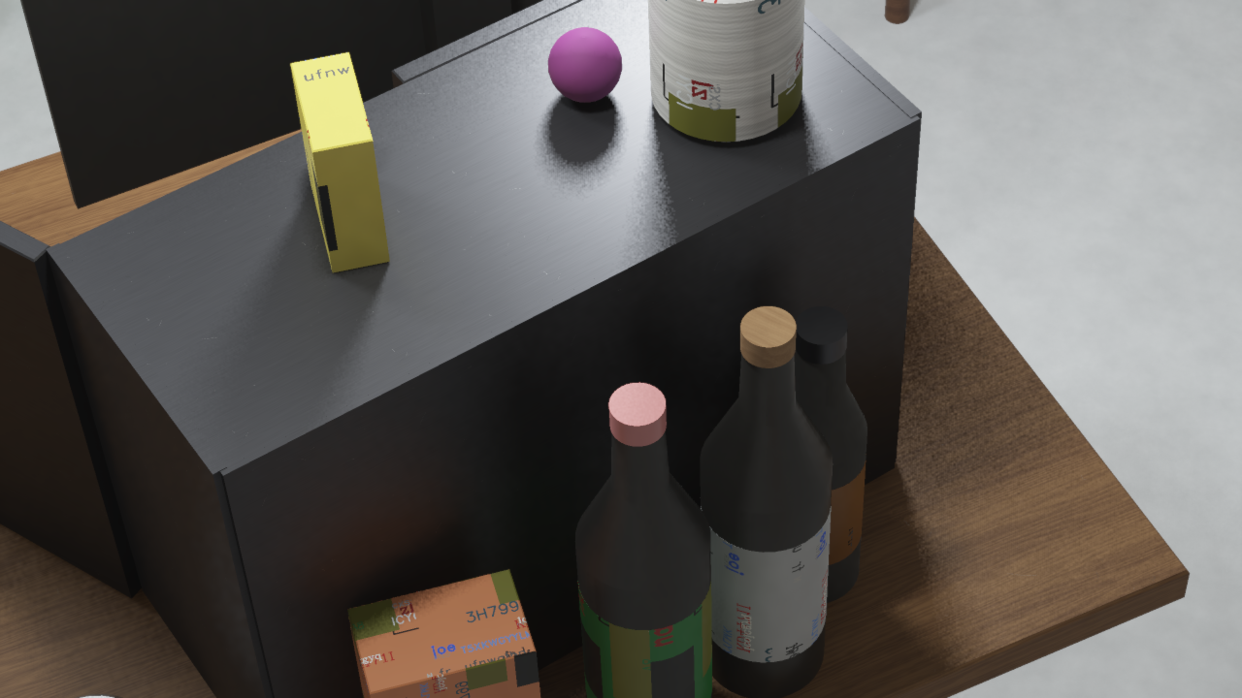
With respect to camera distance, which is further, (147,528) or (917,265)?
(917,265)

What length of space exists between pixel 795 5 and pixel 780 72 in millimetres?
42

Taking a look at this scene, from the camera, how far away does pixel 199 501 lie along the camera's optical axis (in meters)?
1.398

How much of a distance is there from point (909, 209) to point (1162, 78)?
144.0cm

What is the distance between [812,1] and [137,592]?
1.535 metres

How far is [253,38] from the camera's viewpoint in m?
1.699

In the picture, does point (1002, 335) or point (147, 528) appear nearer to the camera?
point (147, 528)

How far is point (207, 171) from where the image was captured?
6.363 feet

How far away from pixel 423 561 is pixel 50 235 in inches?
21.65

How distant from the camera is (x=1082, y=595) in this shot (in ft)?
5.442

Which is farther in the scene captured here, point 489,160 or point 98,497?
point 98,497

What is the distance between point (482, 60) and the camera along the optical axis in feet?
5.051

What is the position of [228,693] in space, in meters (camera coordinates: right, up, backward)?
(-0.237, -0.208, -1.585)

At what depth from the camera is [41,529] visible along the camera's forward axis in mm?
1688

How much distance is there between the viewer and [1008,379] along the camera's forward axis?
178.0 centimetres

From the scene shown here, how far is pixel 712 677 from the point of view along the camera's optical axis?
5.336 feet

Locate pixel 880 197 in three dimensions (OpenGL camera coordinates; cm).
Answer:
(15.1, 8.8, -152.2)

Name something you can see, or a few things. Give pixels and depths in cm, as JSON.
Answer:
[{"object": "bottle", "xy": [644, 566], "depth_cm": 143.5}, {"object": "box", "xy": [341, 162], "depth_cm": 137.0}]
